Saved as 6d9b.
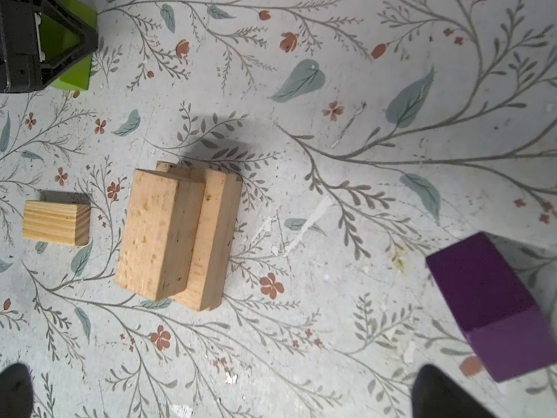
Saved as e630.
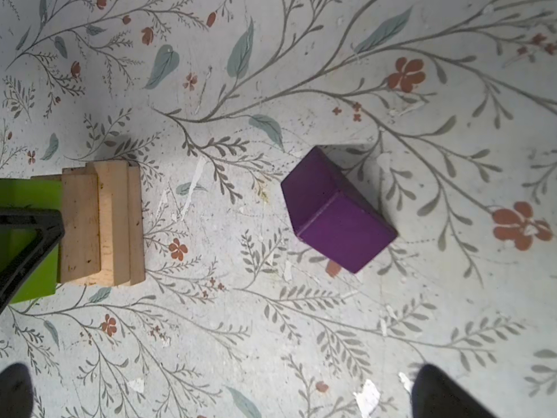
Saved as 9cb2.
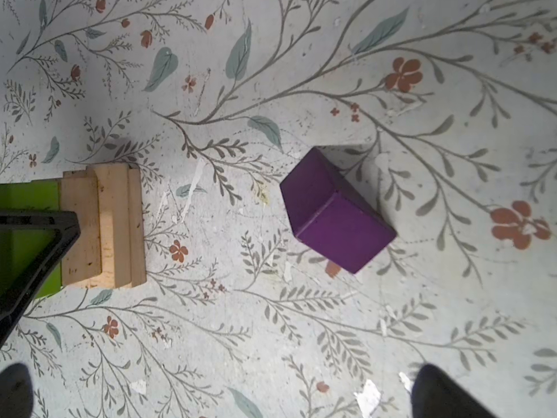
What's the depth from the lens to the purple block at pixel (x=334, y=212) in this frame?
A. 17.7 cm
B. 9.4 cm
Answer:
A
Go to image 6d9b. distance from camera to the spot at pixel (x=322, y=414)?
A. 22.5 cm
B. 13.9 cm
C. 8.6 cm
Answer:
A
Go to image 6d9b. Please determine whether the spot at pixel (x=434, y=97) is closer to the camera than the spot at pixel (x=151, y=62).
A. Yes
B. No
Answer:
A
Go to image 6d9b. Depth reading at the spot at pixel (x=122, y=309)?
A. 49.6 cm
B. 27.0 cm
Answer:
B
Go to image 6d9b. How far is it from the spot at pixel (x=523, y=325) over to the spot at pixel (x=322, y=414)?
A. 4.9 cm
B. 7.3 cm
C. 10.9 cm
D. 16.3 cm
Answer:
C
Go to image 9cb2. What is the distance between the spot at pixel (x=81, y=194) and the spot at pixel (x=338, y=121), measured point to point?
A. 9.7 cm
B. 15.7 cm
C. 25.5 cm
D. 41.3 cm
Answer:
B
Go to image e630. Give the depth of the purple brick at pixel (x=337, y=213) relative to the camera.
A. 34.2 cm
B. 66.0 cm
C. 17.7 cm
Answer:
C
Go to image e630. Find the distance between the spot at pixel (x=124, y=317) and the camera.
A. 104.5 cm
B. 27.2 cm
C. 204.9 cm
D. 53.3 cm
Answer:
B
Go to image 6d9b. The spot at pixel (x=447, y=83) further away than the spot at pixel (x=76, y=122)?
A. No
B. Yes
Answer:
A
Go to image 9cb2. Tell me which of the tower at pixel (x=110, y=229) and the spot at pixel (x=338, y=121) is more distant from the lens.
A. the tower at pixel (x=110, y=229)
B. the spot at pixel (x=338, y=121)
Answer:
A
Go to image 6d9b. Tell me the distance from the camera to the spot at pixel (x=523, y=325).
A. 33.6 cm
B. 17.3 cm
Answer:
B
